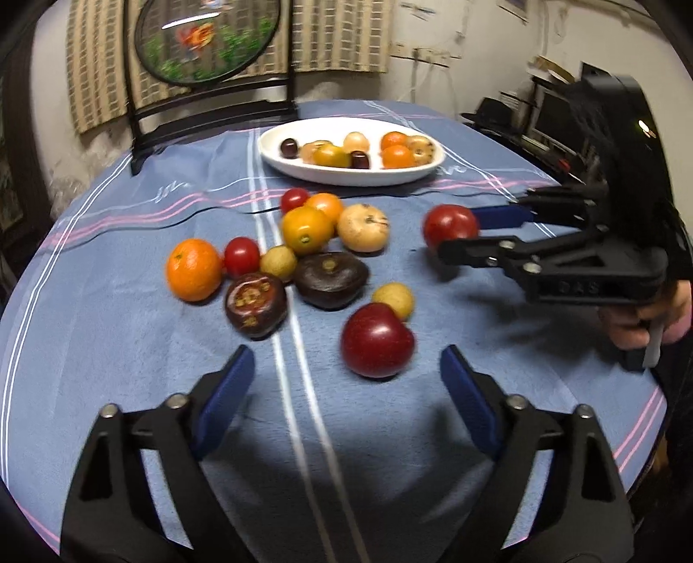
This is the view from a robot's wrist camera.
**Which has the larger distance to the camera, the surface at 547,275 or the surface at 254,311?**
the surface at 254,311

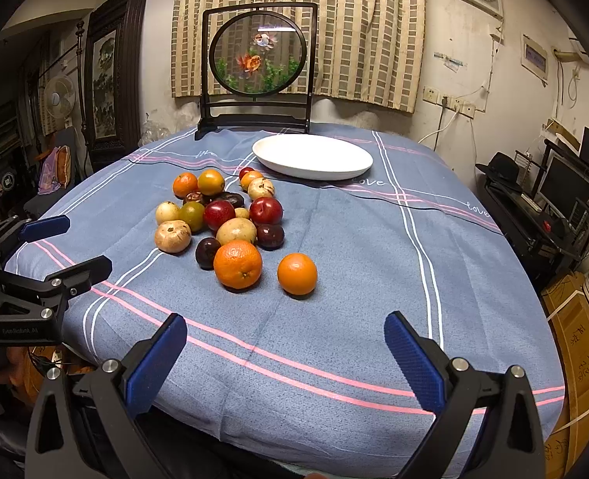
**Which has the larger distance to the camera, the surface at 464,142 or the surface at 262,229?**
the surface at 464,142

